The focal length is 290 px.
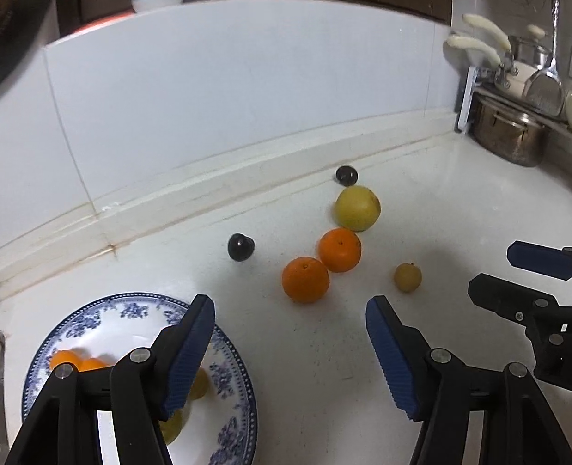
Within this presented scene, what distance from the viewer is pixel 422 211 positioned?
1.099ft

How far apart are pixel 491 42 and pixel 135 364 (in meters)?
0.736

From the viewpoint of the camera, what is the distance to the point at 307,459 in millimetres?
143

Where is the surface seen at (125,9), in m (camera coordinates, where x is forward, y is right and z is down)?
(0.209, -0.186, -0.253)

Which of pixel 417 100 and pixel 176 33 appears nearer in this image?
pixel 176 33

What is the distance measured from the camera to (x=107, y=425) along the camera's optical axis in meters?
0.147

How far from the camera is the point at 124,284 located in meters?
0.260

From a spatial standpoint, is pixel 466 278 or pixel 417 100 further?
pixel 417 100

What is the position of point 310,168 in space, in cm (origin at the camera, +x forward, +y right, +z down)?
(39.9, 3.5, -9.1)

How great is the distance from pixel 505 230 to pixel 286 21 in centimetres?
38.6

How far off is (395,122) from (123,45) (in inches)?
16.96

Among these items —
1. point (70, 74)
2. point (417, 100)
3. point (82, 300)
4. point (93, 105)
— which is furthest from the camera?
point (417, 100)

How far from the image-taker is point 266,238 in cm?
30.8

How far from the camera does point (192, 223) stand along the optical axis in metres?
0.330

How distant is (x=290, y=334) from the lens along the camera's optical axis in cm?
22.1

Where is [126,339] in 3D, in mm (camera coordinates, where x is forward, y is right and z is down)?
(207, -139, 94)

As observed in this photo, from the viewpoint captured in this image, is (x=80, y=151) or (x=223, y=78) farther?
(x=223, y=78)

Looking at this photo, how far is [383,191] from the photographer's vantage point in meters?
0.370

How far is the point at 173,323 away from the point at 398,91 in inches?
18.74

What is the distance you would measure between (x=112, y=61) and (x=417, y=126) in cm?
50.3

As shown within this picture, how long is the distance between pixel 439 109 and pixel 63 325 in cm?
72.2

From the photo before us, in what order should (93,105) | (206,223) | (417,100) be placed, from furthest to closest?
(417,100)
(206,223)
(93,105)

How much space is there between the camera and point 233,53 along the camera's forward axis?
262mm
